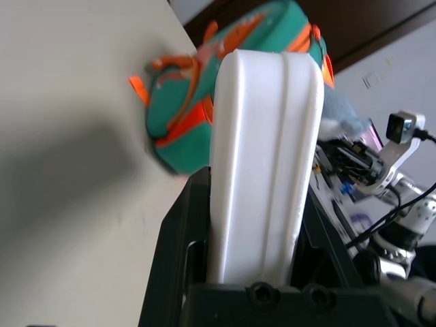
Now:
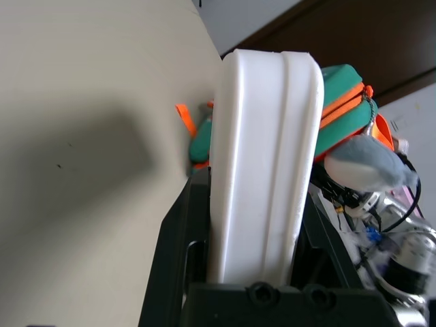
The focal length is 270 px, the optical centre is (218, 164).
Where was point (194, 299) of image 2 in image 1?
on the gripper
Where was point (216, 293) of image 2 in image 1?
on the gripper
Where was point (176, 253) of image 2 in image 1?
on the gripper
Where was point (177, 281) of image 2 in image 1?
on the gripper
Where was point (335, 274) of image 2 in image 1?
on the gripper
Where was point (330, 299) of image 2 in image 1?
on the gripper
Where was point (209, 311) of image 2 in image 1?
on the gripper
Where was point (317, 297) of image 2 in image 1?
on the gripper
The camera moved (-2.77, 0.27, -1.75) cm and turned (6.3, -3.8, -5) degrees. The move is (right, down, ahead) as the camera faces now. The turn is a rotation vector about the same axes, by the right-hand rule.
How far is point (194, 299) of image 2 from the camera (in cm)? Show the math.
Same point in image 1: it moves with the camera, so can't triangulate
Depth ≈ 5.9 cm
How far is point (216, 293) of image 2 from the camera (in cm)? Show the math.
Same point in image 1: it moves with the camera, so can't triangulate
Depth ≈ 6.0 cm
